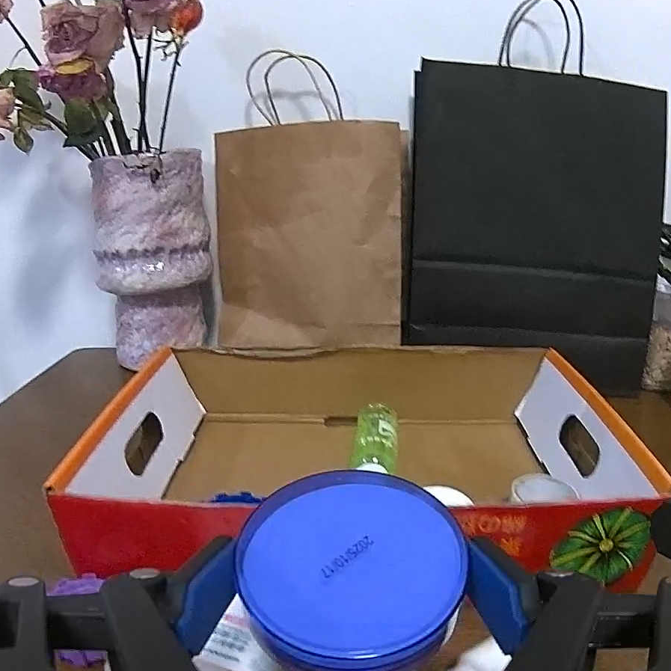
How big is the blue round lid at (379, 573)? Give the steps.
Physical size ≈ 5.9 cm
Edges: (237, 573), (467, 573)
Size in the image = 467 - 237 = 230 px
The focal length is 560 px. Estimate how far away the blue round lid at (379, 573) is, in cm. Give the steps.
Distance = focal length × physical size / size in the image = 560 × 5.9 / 230 = 14.4 cm
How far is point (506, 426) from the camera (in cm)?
48.4
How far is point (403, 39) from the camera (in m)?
0.53
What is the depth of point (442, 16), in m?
0.51
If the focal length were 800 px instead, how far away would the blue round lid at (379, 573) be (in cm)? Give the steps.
Distance = focal length × physical size / size in the image = 800 × 5.9 / 230 = 20.5 cm
